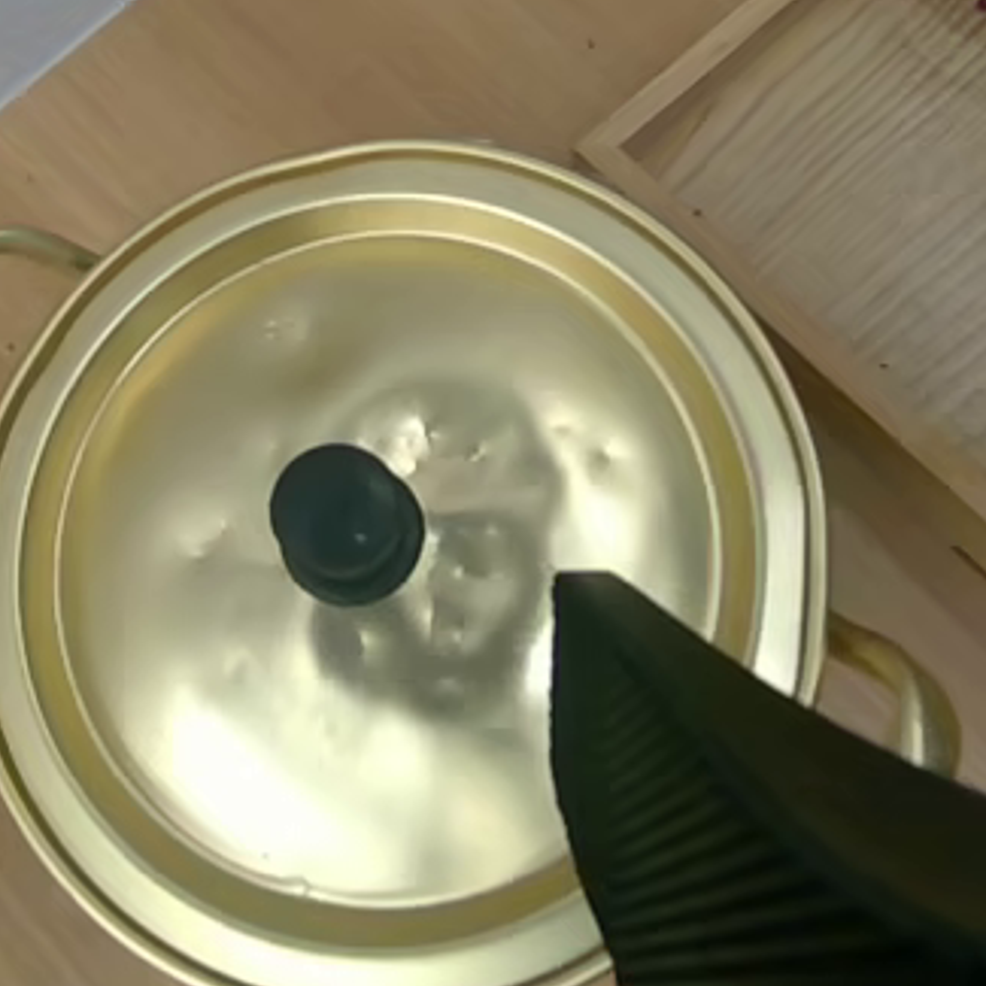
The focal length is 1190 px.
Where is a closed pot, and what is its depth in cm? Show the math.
Location: (562, 374)
Edge pixels: (106, 931), (653, 223)
Size in pixels = sqrt((653 - 106)**2 + (931 - 223)**2) = 895 px
Actual size ~ 17.4 cm
Distance = focal length * actual size / size in pixels = 1190 * 17.4 / 895 = 23.1 cm
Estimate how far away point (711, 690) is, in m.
0.09
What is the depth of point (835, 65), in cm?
31.6
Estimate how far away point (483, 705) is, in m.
0.22
